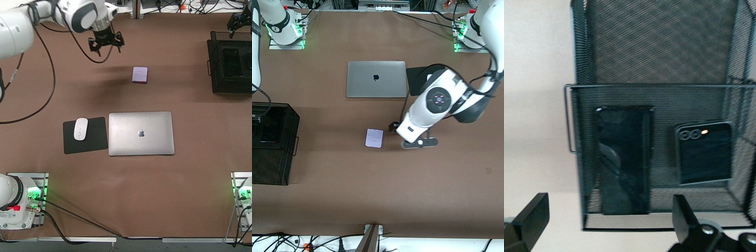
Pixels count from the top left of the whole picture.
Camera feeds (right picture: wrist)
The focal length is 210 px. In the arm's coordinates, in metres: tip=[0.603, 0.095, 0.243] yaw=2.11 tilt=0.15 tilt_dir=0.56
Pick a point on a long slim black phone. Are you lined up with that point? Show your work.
Long slim black phone: pixel (624, 160)
Spot straight below the gripper: (617, 146)
Error right in the picture ~ 0.008 m
Error up in the picture ~ -0.019 m
Picture right, in the arm's axes = (cos(yaw), sin(yaw)) = (cos(2.11), sin(2.11)) = (-0.513, 0.858)
Picture up, in the arm's axes = (-sin(yaw), cos(yaw)) = (-0.858, -0.513)
Move = error right * picture right + error up * picture up = 0.008 * (-0.513, 0.858) + (-0.019) * (-0.858, -0.513) = (0.012, 0.017) m
Goal = tip + move = (0.603, 0.095) + (0.012, 0.017) = (0.615, 0.112) m
Distance to move = sqrt(0.012**2 + 0.017**2) = 0.021 m
Lined up (within 0.02 m)? 0.021 >= 0.02, so no
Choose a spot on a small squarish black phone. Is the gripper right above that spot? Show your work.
Small squarish black phone: pixel (705, 153)
Spot straight below the gripper: (617, 146)
Error right in the picture ~ 0.112 m
Error up in the picture ~ -0.008 m
Picture right, in the arm's axes = (cos(yaw), sin(yaw)) = (cos(2.11), sin(2.11)) = (-0.513, 0.858)
Picture up, in the arm's axes = (-sin(yaw), cos(yaw)) = (-0.858, -0.513)
Move = error right * picture right + error up * picture up = 0.112 * (-0.513, 0.858) + (-0.008) * (-0.858, -0.513) = (-0.051, 0.100) m
Goal = tip + move = (0.603, 0.095) + (-0.051, 0.100) = (0.552, 0.195) m
Distance to move = sqrt((-0.051)**2 + 0.100**2) = 0.112 m
Lined up (within 0.02 m)? 0.112 >= 0.02, so no
